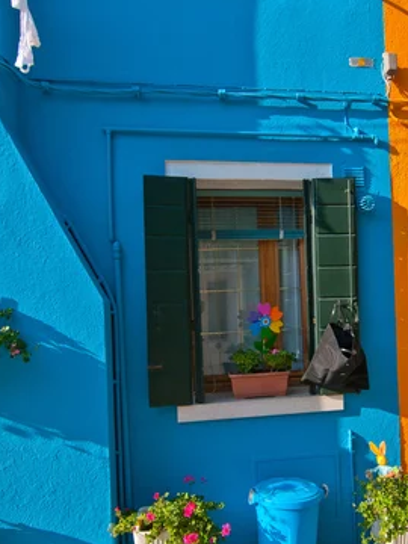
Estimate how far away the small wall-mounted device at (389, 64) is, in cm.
446.1
